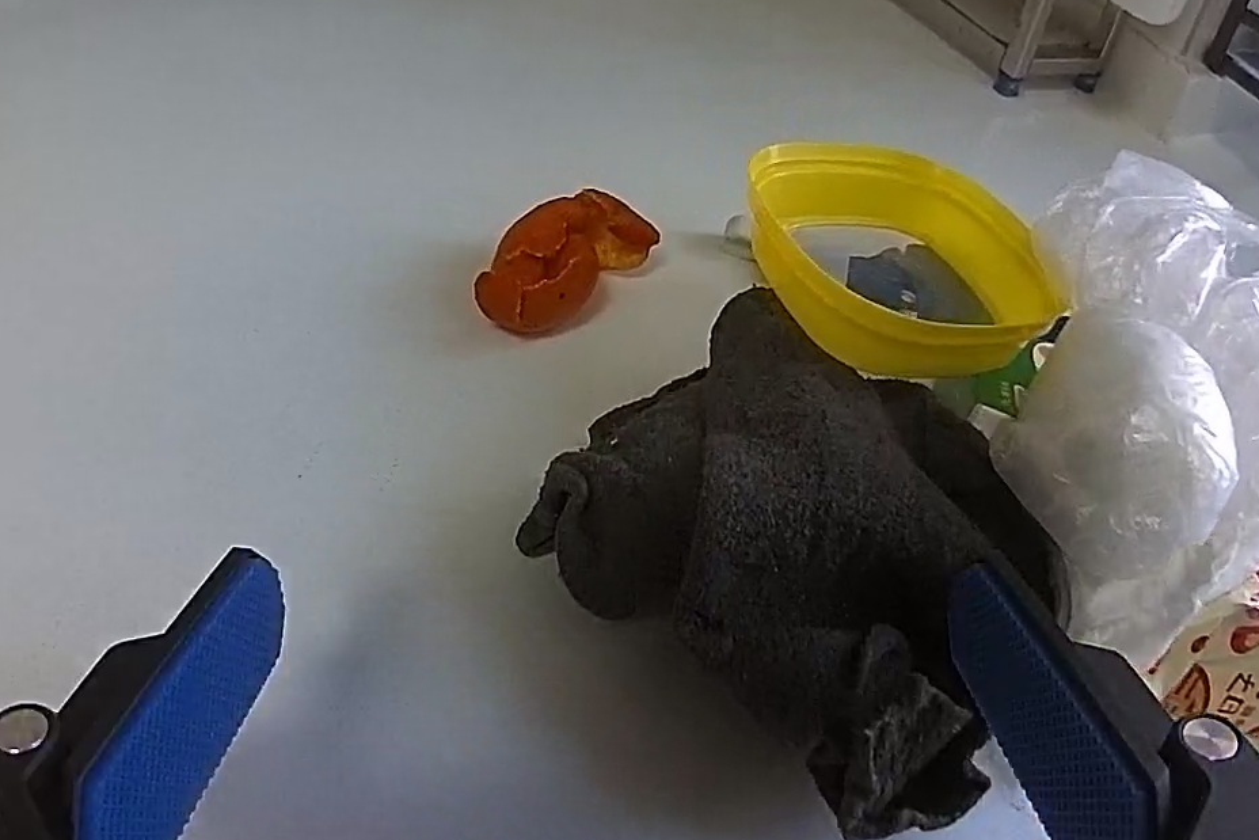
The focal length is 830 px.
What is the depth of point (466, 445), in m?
0.180
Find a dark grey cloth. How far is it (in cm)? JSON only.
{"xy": [782, 544], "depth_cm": 12.5}
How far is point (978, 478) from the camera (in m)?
0.136
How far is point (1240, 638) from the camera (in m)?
0.126
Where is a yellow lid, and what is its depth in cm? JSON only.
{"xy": [904, 259], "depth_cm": 19.2}
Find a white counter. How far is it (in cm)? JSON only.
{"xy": [76, 300], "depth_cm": 19.2}
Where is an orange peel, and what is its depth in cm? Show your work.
Position in the image: (558, 280)
Opposite edges: (523, 215), (592, 300)
Size in the image = sqrt((592 - 523)**2 + (300 - 215)**2) = 109 px
Actual size ~ 2.7 cm
Depth = focal length * actual size / size in the image = 830 * 2.7 / 109 = 20.6 cm
